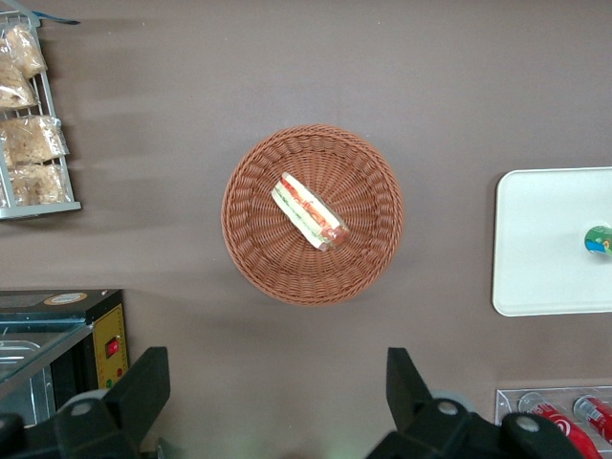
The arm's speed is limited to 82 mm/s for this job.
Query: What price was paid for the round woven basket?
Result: Can't tell from the photo
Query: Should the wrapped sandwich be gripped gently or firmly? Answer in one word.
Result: Gently
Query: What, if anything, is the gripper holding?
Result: Nothing
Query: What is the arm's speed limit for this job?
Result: 82 mm/s
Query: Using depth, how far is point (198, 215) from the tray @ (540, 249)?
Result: 23.2 inches
